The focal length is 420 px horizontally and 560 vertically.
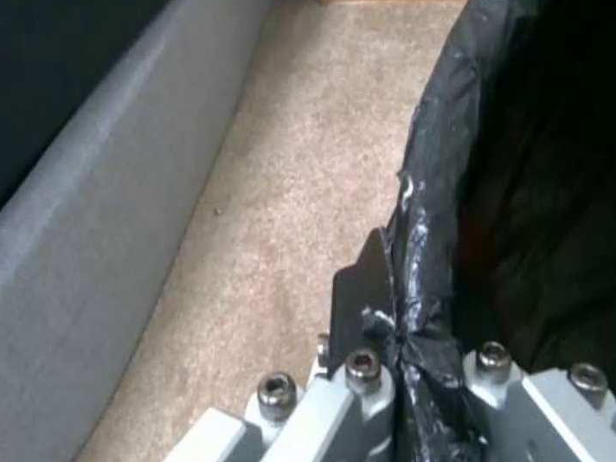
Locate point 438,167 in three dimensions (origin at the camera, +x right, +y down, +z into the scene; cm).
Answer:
(3.8, -1.4, 11.9)

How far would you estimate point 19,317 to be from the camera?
356 mm

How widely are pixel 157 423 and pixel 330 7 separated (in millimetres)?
635

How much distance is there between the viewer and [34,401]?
1.241 ft

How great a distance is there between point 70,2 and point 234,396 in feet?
1.035

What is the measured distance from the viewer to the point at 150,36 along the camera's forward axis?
0.494 metres

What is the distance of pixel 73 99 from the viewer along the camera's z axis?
1.372ft

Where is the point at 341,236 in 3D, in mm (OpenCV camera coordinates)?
(41, 5, 506)

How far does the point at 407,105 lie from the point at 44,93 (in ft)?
1.433

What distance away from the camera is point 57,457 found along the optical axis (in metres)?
0.412

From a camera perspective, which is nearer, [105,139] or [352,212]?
[105,139]

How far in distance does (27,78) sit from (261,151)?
30.3cm

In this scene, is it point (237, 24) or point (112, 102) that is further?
point (237, 24)

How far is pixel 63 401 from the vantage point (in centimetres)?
40.6

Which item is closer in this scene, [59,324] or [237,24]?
[59,324]

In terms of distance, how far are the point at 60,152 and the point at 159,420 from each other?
0.704 ft

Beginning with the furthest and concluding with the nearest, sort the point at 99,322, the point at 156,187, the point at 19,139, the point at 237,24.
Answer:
the point at 237,24 > the point at 156,187 > the point at 99,322 > the point at 19,139

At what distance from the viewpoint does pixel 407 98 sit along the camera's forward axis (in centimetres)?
61.6

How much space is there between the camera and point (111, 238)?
43.9 cm

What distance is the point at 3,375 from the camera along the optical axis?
1.149 feet

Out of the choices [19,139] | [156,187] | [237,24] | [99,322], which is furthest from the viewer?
[237,24]

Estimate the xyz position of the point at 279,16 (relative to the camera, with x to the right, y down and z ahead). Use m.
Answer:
(-0.053, -0.309, 0.828)

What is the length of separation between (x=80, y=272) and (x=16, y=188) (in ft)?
0.241
